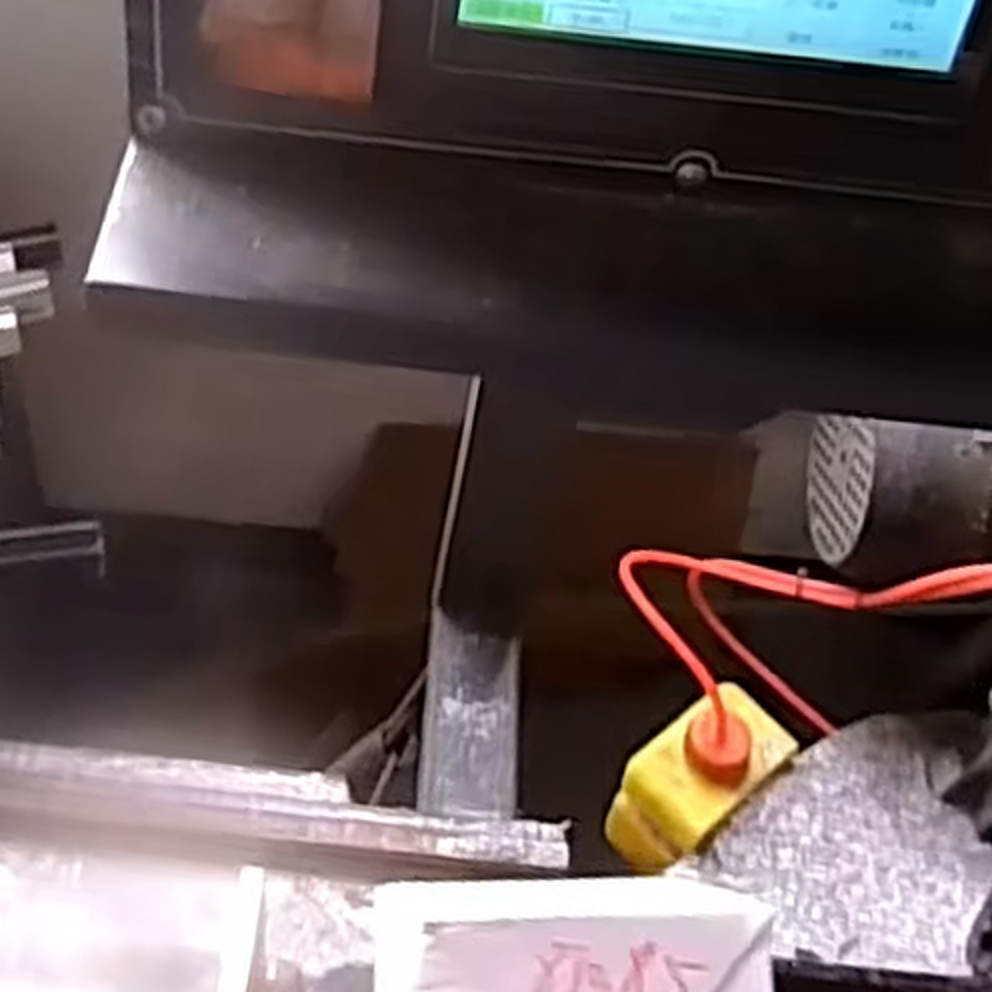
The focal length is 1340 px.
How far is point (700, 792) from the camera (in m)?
0.787
